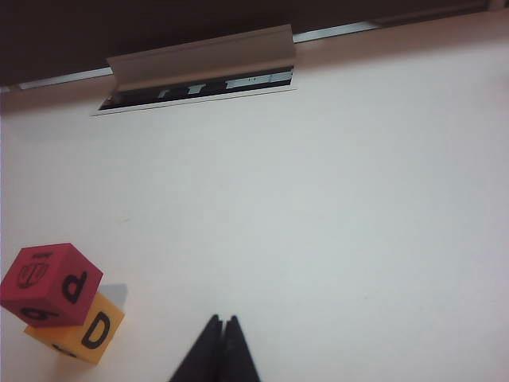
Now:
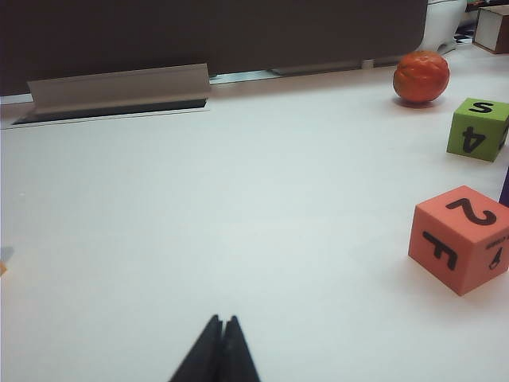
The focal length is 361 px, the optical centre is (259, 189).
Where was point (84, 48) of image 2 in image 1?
[157, 16]
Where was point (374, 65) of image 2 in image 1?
[505, 4]
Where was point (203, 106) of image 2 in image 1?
[288, 82]
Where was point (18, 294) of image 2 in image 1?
[138, 349]
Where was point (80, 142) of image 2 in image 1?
[167, 138]
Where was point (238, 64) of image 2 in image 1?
[328, 17]
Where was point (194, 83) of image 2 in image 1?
[277, 48]
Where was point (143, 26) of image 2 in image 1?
out of view
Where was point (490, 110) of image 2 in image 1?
out of view
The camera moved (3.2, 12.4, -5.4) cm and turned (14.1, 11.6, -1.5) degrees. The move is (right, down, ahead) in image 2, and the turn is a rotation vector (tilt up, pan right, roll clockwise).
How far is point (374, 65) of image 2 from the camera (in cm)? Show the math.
Same point in image 1: (505, 4)
Lens distortion: small
Corrected for the turn = (505, 4) rotated by (-14.1, -11.6, 1.5) degrees = (398, 122)
Disparity in y = 122 − 65 = 57 px
Pixels from centre = 122 − 189 = -67 px
Depth = (focal length × move down − pixels from centre × move ahead) / disparity = (361 × 12.4 − (-67) × (-5.4)) / 57 = (4476.4 − 361.8) / 57 = 4114.6 / 57 = 72.2 cm
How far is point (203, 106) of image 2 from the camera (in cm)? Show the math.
Same point in image 1: (288, 82)
Lens distortion: small
Corrected for the turn = (288, 82) rotated by (-14.1, -11.6, 1.5) degrees = (216, 174)
Disparity in y = 174 − 106 = 68 px
Pixels from centre = 174 − 189 = -15 px
Depth = (focal length × move down − pixels from centre × move ahead) / disparity = (361 × 12.4 − (-15) × (-5.4)) / 68 = (4476.4 − 81) / 68 = 4395.4 / 68 = 64.6 cm
